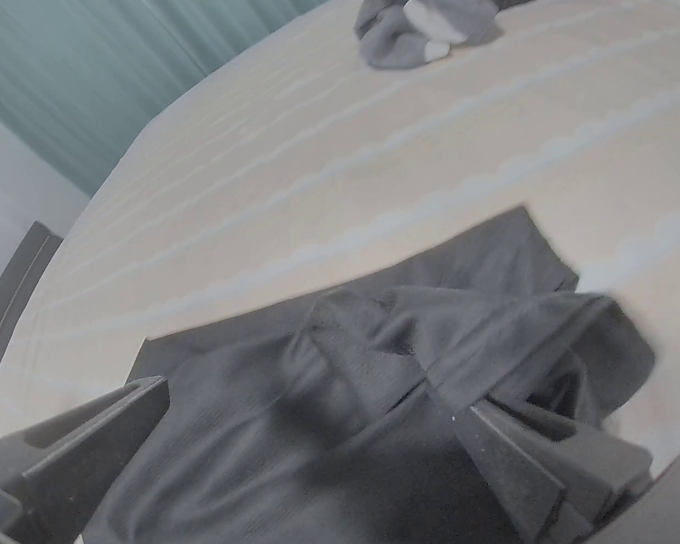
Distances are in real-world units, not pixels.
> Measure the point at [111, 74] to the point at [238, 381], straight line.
76.4 in
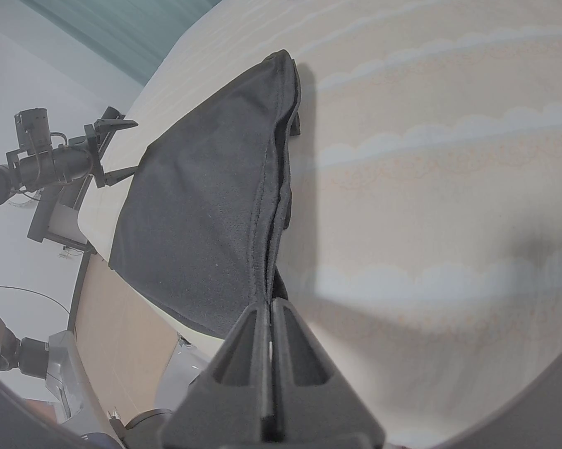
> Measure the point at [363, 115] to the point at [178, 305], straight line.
7.5 in
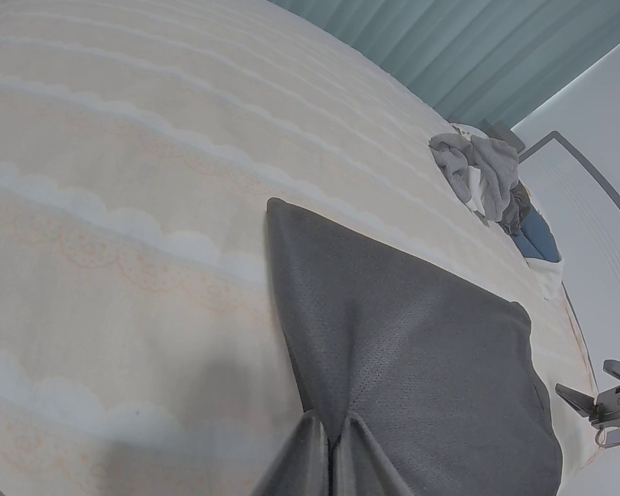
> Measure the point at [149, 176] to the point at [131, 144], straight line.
1.1 in
